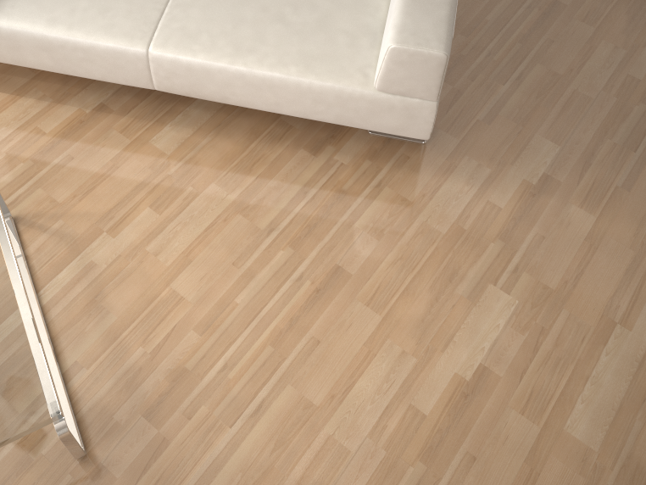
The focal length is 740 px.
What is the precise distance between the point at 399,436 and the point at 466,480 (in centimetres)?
19

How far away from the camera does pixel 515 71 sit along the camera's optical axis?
8.81 ft

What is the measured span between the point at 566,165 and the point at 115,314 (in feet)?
4.93

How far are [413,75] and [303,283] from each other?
685mm

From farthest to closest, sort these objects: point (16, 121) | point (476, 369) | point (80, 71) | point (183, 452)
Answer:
point (16, 121) → point (80, 71) → point (476, 369) → point (183, 452)

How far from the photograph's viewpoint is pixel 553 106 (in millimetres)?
2608

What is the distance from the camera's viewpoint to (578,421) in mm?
2075

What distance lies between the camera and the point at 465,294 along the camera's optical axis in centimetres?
224

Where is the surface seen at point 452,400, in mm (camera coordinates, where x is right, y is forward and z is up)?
(339, 2084, -407)

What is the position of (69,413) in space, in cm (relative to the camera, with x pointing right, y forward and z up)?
(-66, 201, -43)

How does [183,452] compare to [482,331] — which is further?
[482,331]

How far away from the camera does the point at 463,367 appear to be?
213 cm

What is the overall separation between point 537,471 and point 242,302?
878 mm

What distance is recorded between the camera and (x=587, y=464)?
2.02m

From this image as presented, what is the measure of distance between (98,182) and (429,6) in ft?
3.86

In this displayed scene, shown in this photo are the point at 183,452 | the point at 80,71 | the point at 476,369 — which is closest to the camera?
the point at 183,452

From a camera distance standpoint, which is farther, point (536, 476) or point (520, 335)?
point (520, 335)

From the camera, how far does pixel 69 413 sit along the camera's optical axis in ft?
6.59

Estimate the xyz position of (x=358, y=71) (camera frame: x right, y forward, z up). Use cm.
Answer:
(11, 214, 50)

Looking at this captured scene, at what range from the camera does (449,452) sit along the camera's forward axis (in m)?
2.02

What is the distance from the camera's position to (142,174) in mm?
2395

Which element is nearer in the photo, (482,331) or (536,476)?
(536,476)

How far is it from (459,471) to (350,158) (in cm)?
99
